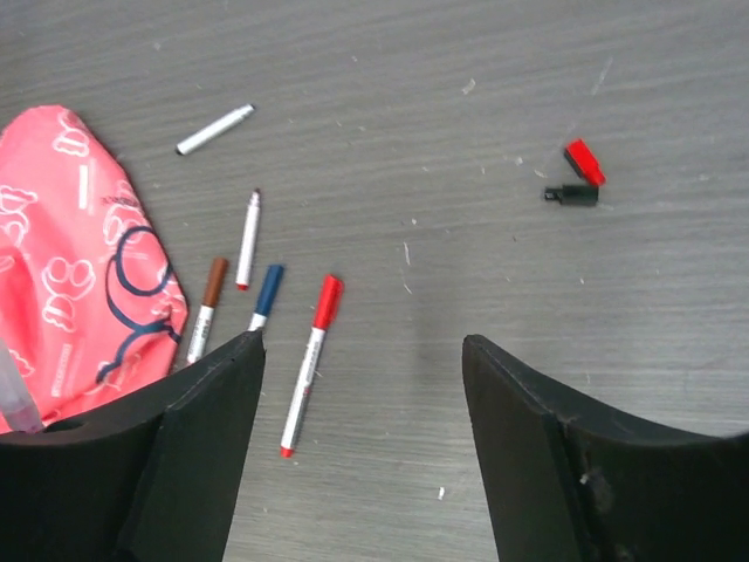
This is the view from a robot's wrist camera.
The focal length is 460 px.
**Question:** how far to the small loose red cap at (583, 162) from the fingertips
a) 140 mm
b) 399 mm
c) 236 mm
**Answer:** c) 236 mm

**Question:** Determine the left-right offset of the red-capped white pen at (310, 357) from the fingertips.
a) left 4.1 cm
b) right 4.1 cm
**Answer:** a) left 4.1 cm

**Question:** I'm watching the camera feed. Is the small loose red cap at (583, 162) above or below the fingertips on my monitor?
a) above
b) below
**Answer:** a) above

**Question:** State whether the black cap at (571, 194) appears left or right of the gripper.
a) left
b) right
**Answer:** b) right

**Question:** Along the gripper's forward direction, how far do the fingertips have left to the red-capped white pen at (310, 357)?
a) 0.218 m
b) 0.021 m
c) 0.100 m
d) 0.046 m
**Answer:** c) 0.100 m

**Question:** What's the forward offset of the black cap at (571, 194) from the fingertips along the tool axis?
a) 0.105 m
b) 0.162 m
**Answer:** b) 0.162 m

